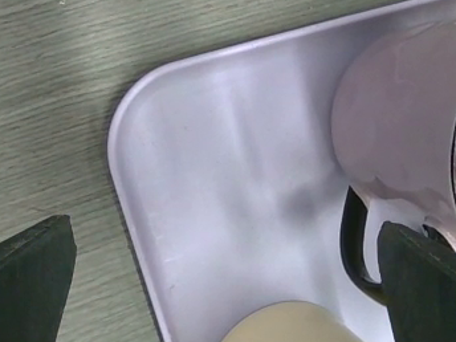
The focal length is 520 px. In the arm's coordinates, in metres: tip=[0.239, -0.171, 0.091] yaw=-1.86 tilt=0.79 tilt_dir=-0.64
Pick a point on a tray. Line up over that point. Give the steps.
Tray: at (229, 184)
Where the gripper would land: (168, 184)
Gap right in the picture ≈ 0.028 m
Gap up in the picture ≈ -0.002 m
Picture right, in the arm's axes = (cos(yaw), sin(yaw)) = (cos(-1.86), sin(-1.86)) = (-0.285, -0.958)
Picture up, in the arm's axes = (-sin(yaw), cos(yaw)) = (0.958, -0.285)
Move = gap right · picture right + gap up · picture up = 0.028 · (-0.285, -0.958) + (-0.002) · (0.958, -0.285) = (-0.010, -0.026) m
New position = tip + move = (0.239, -0.171) + (-0.010, -0.026) = (0.229, -0.197) m
Length of the move = √((-0.010)² + (-0.026)²) = 0.028 m
Lined up to begin with (within 0.02 m)? 0.028 ≥ 0.02, so no
